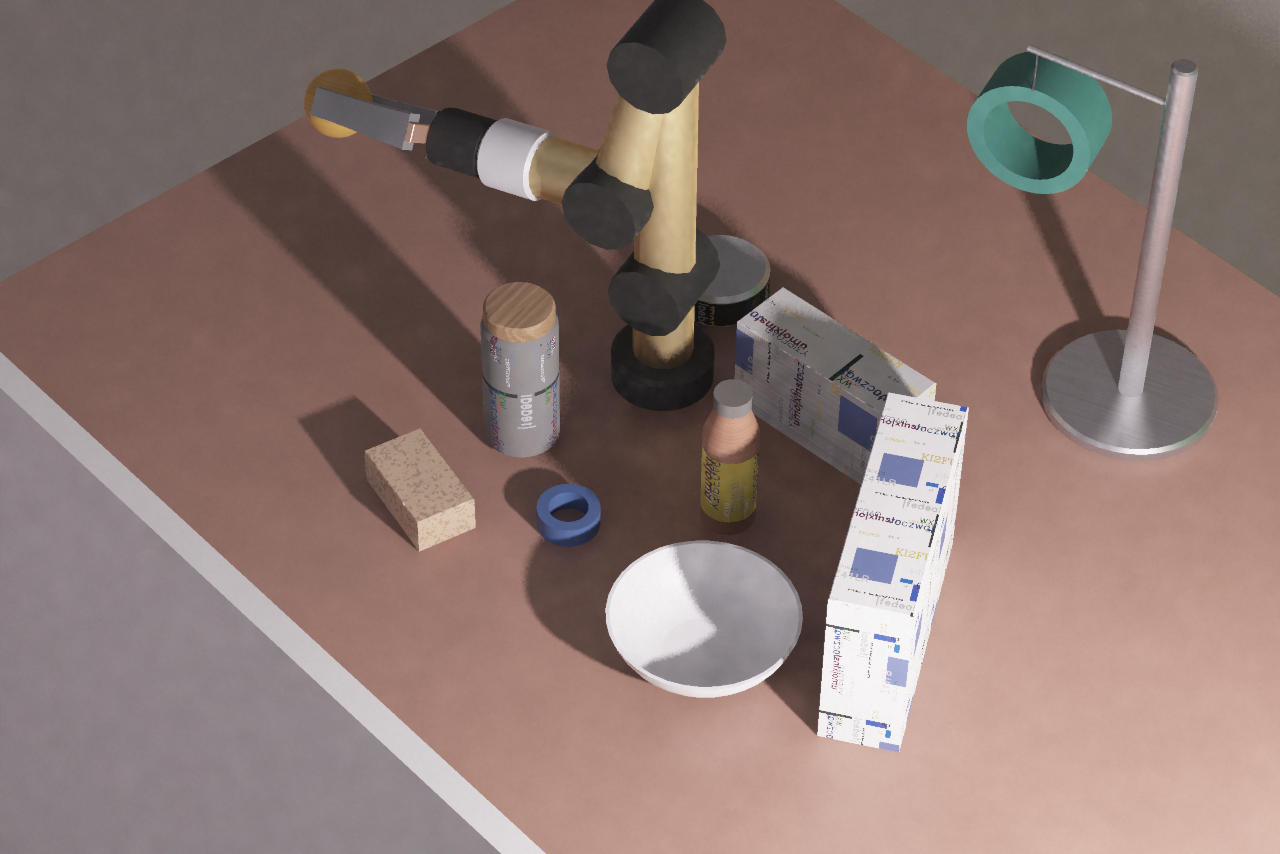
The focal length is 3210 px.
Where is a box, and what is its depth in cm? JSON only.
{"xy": [819, 380], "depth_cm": 255.7}
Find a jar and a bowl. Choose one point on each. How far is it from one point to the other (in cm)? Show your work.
Jar: at (520, 369), depth ≈ 253.3 cm
Bowl: at (704, 618), depth ≈ 249.0 cm
Offset in the image plane ≈ 24.1 cm
Depth offset = 253.3 - 249.0 = 4.3 cm
Straight-line distance = √(offset in the image plane² + depth offset²) = √(24.1² + 4.3²) = 24.5 cm
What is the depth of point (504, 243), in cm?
279.2
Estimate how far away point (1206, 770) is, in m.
2.40
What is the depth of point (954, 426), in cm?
242.5
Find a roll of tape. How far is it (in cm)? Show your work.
Pixel: (1026, 151)
Edges: (983, 89), (1094, 158)
Apparent size = √((1094 - 983)² + (158 - 89)²) = 131 px
Physical size ≈ 10.2 cm
Depth = focal length × physical size / apparent size = 3210 × 10.2 / 131 = 249.9 cm
